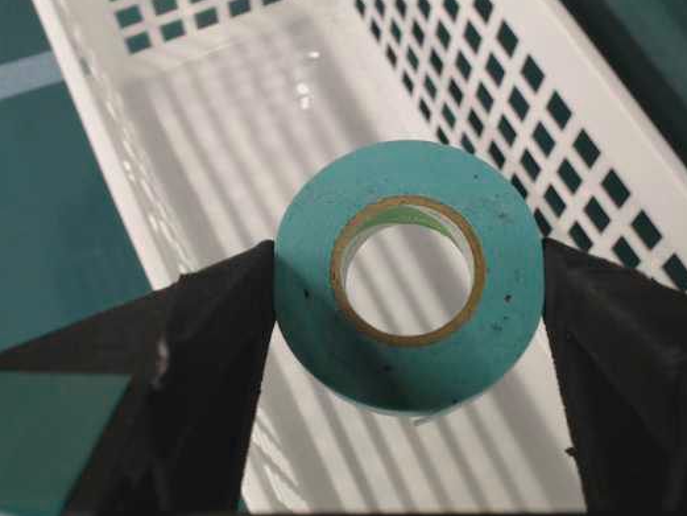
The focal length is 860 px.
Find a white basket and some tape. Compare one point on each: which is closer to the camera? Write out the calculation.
White basket: pixel (504, 56), depth ≈ 28.5 cm
Tape: pixel (504, 290), depth ≈ 14.1 cm
Comparison: 14.1 < 28.5
Closer to the camera: tape
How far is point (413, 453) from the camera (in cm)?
31.4
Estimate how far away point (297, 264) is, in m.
0.144
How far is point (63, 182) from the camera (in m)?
0.361
